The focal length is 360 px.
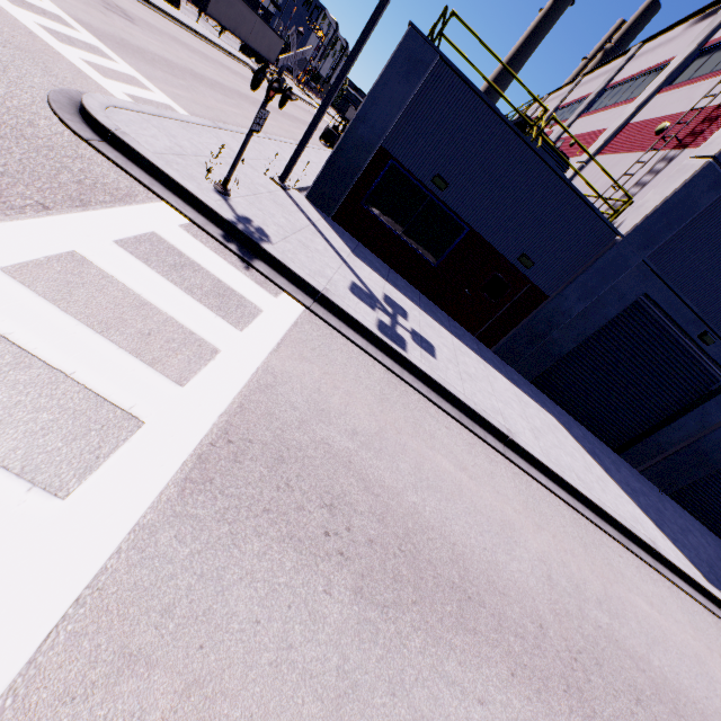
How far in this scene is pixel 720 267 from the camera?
34.8 ft

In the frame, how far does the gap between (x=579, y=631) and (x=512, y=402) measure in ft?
18.0

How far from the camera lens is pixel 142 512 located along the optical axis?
2621 millimetres

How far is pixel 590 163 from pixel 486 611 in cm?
1883

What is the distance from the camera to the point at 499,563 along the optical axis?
487 cm

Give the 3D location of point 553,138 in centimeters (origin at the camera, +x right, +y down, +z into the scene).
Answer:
(1228, -1415, 2292)

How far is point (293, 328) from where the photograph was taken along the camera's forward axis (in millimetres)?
5750

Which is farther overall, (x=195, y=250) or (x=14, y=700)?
(x=195, y=250)

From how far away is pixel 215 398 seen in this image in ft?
12.4

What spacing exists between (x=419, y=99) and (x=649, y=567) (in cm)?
1292

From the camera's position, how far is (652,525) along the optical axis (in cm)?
1003

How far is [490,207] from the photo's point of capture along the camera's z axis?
1065 centimetres

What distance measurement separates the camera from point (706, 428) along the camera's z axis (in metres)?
13.1

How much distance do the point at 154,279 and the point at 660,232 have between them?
12709 mm

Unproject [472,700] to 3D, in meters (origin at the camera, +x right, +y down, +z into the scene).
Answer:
(1.00, 3.04, 3.23)

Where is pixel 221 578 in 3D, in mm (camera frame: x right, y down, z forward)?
(-1020, 1598, 2643)

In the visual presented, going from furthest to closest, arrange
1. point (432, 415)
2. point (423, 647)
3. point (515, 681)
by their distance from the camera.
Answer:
point (432, 415)
point (515, 681)
point (423, 647)

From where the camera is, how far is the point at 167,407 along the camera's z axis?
334cm

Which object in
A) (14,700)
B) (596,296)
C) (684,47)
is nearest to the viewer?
(14,700)

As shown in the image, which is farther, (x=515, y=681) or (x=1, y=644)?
(x=515, y=681)

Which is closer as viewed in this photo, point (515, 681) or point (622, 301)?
point (515, 681)

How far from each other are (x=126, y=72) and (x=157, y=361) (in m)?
10.3

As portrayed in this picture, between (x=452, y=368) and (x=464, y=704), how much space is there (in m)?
6.16
